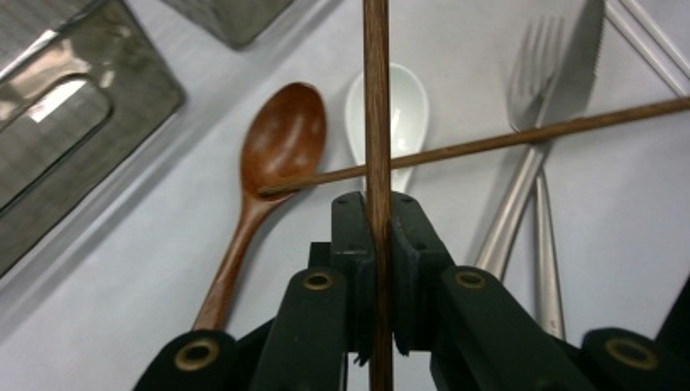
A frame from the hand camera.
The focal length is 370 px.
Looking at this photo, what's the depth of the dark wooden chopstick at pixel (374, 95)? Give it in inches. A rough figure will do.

4 inches

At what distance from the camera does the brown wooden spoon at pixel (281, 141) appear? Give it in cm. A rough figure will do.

18 centimeters

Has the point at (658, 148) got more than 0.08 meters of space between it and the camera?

Yes

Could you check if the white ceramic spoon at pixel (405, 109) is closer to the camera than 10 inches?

Yes

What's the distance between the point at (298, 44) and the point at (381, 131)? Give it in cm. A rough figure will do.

15 centimeters

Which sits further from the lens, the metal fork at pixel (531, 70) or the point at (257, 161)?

The metal fork at pixel (531, 70)

